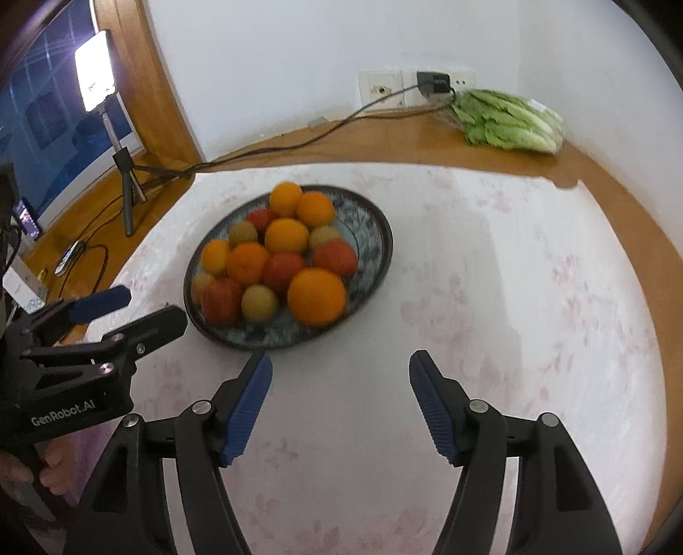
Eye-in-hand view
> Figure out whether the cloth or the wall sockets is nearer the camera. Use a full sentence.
Of the wall sockets and the cloth, the one in front from the camera's view is the cloth.
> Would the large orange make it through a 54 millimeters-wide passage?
Yes.
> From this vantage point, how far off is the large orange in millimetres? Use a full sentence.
The depth at the large orange is 147 millimeters.
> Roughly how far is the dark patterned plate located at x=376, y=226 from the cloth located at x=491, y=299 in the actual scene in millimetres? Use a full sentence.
A straight line from the dark patterned plate to the cloth would be 106 millimeters long.
